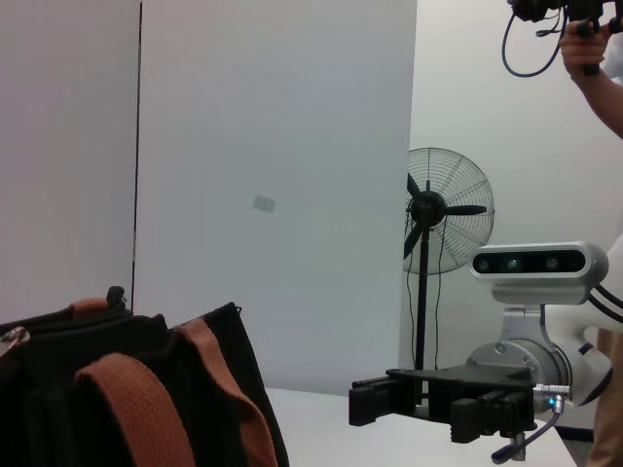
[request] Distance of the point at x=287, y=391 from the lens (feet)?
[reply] 2.8 feet from the camera.
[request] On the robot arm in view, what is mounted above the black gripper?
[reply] A white camera unit.
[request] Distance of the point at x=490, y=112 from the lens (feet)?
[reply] Maybe 7.5 feet.
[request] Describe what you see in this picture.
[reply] A black bag with orange-brown straps sits in front of white panels, with a robot arm carrying a camera and black gripper on the right, a standing fan behind it, and part of a person at the edge.
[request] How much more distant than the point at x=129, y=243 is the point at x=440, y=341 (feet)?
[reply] 5.4 feet.
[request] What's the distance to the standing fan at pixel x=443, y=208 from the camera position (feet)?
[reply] Estimated at 7.7 feet.
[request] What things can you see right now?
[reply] A bag, a robot arm with a gripper and camera, a standing fan, white panels and part of a person.
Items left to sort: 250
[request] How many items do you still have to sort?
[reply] 250 items
